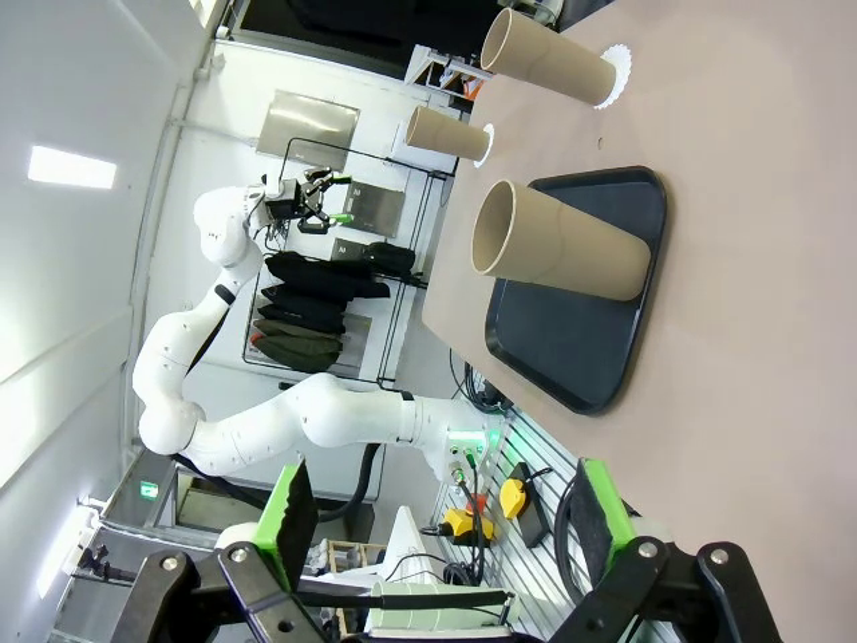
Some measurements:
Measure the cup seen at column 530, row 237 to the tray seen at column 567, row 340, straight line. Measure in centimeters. 20.8 centimeters
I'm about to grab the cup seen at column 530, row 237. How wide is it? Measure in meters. 0.074 meters
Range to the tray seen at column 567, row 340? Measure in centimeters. 55.3 centimeters
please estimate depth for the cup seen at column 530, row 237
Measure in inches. 15.0 inches
